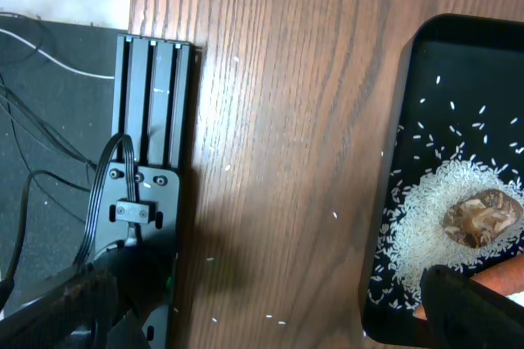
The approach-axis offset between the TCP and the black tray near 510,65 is 21.3 cm.
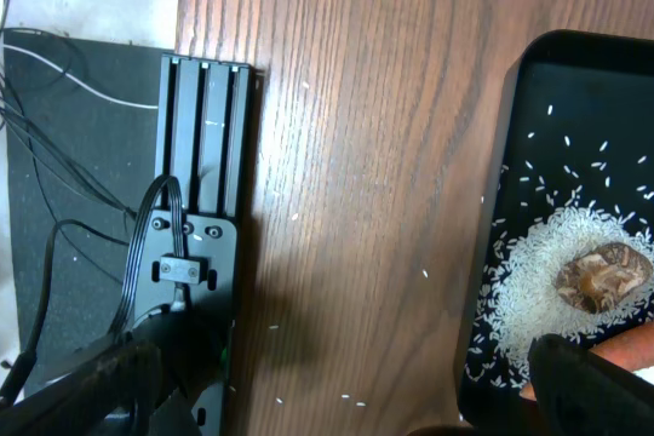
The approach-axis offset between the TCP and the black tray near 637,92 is 21.0 cm.
